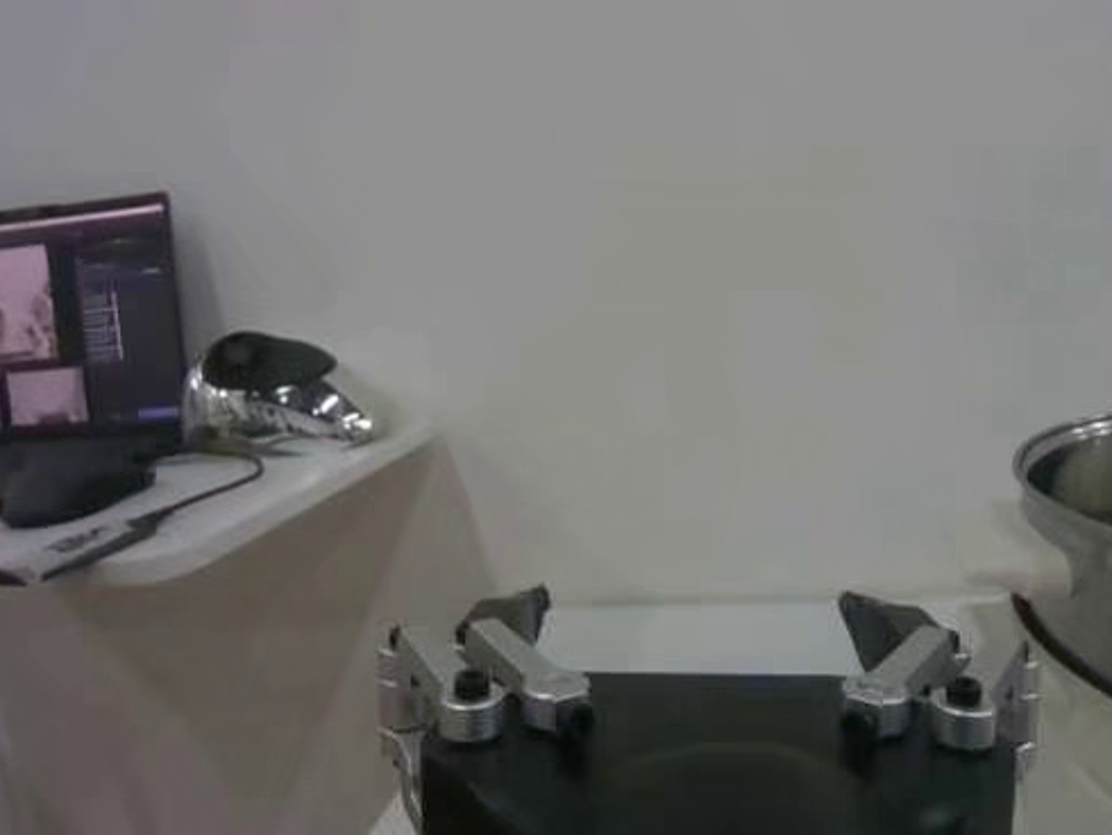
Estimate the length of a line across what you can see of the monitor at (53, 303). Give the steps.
True size: about 23.5 cm
Endpoints: (44, 208), (66, 433)
Size in pixels = sqrt((66 - 44)^2 + (433 - 208)^2) = 226 px
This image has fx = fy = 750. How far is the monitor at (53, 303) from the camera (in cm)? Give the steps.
Distance = focal length * true size / size in pixels = 750 * 23.5 / 226 = 78.0 cm
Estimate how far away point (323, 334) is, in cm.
76.6
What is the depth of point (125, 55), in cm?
74.6
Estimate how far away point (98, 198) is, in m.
0.780
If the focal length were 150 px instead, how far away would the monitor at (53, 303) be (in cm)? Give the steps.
Distance = focal length * true size / size in pixels = 150 * 23.5 / 226 = 15.6 cm
